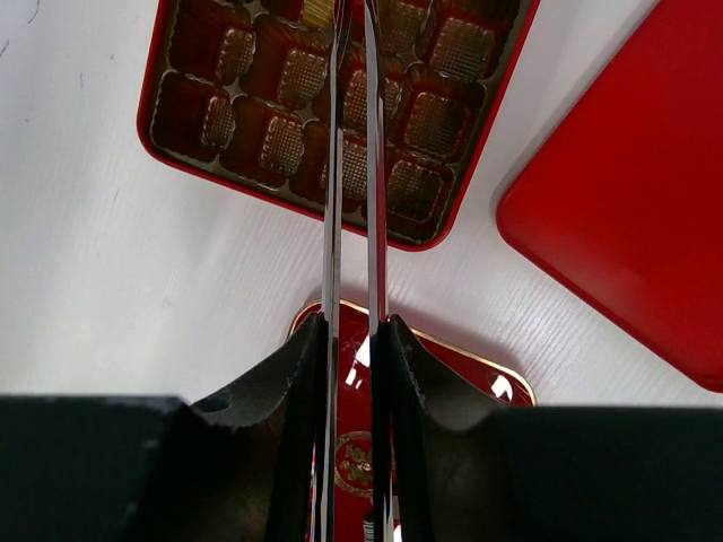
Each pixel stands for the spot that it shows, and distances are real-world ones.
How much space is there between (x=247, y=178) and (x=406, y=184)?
0.311ft

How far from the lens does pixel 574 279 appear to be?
27.3 cm

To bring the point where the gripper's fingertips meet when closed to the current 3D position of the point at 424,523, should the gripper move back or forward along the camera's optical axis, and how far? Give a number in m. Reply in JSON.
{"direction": "back", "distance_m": 0.076}

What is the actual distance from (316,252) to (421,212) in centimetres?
7.6

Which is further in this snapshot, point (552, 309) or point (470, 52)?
point (552, 309)

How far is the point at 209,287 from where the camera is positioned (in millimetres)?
319

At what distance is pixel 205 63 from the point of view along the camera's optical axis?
26.7 centimetres

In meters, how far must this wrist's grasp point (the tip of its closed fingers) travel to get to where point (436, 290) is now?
0.152

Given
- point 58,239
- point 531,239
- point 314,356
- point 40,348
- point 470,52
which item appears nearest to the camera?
point 314,356

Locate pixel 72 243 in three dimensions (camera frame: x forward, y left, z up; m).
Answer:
(0.331, 0.220, 0.021)

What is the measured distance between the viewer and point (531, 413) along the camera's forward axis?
0.034 m

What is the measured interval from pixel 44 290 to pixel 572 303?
389 millimetres

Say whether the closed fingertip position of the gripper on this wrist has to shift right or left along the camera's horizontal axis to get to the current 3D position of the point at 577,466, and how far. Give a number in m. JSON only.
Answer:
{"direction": "right", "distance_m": 0.018}

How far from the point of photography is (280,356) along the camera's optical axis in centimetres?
10.3

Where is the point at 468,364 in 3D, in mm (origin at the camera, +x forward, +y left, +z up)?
(289, -69, -61)

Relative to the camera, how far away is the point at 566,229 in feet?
0.878

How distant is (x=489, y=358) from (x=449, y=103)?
16.4 centimetres

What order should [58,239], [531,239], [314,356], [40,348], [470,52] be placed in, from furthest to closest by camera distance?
[40,348] → [58,239] → [531,239] → [470,52] → [314,356]

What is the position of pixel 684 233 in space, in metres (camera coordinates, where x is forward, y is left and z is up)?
(0.258, -0.189, 0.022)

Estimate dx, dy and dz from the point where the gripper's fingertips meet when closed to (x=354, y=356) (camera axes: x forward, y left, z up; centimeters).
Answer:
(15.7, 0.3, -4.1)

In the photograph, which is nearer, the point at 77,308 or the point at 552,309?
the point at 552,309

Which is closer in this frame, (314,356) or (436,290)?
(314,356)

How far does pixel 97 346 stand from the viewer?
0.346 m

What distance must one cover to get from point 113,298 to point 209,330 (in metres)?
0.081

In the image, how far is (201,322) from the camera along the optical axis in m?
0.326

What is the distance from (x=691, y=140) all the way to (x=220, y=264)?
0.303m

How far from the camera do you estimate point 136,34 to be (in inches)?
11.45
